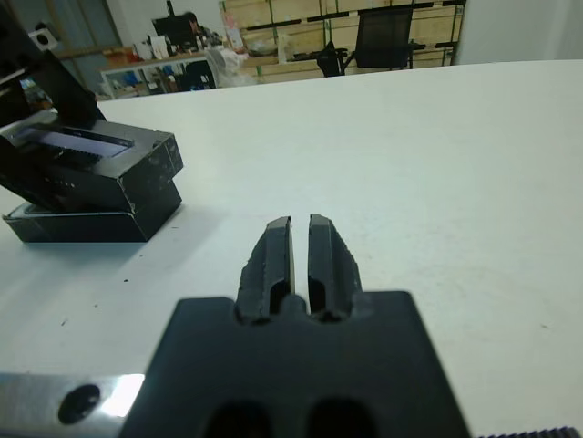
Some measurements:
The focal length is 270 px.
* **pixel x=54, y=289 z-depth:** 15 cm
* **closer: the box at x=86, y=222 or pixel x=234, y=19:** the box at x=86, y=222
* **d(pixel x=473, y=27, the lid at x=77, y=154):** 277 cm
